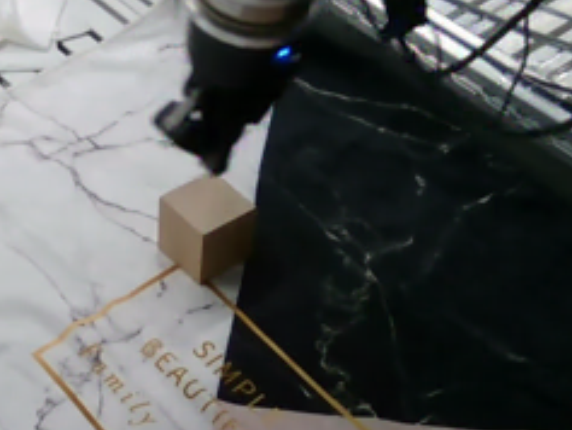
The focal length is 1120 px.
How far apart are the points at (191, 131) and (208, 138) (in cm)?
3.9
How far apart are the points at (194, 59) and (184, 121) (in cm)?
5.0
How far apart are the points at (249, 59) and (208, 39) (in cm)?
2.9
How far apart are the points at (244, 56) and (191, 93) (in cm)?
5.9
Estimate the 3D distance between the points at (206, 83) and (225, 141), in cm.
8.1
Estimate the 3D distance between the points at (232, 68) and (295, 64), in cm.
9.8
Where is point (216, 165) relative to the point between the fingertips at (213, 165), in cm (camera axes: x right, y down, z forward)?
0.1, 0.3, -1.7
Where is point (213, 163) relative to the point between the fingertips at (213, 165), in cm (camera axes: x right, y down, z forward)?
-0.1, 0.2, -1.8
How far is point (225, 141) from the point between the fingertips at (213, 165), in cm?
4.8
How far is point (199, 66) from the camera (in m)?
0.74
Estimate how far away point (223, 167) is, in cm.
86.0
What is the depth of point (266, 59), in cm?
71.8
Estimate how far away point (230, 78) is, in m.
0.73
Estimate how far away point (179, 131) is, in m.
0.77
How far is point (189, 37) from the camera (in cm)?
73.8
